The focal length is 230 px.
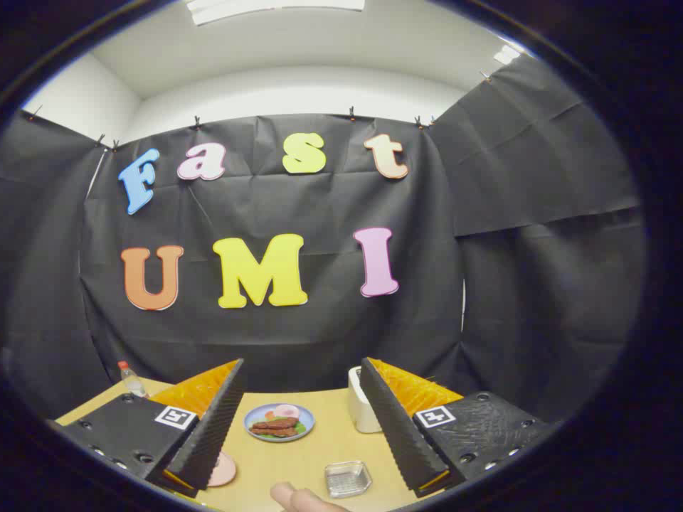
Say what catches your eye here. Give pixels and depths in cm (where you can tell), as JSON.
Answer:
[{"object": "small bottle", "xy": [131, 379]}, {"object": "bench", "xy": [299, 462]}, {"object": "little clear dish", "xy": [346, 478]}, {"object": "small blue plate", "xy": [279, 422], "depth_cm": 45.2}]

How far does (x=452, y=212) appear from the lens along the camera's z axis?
0.930m

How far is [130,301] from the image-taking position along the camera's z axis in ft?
2.126

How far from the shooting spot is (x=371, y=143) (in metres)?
0.955

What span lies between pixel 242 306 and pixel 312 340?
0.305m

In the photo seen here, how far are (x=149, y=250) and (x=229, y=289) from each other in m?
0.414

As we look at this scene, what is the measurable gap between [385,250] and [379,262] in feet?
0.188

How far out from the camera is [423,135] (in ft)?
3.239

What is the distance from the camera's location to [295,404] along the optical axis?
0.590 m

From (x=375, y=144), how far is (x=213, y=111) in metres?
0.899

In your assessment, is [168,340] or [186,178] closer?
[168,340]

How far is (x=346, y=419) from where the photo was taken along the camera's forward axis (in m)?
0.498

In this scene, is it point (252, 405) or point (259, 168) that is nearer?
point (252, 405)

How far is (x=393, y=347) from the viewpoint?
0.872 m

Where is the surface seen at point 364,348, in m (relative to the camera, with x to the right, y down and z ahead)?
(0.105, 0.425, 0.853)

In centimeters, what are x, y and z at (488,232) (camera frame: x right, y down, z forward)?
(58.4, -10.4, 75.8)

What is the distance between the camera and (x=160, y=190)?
733 mm

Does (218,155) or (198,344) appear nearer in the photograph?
(198,344)
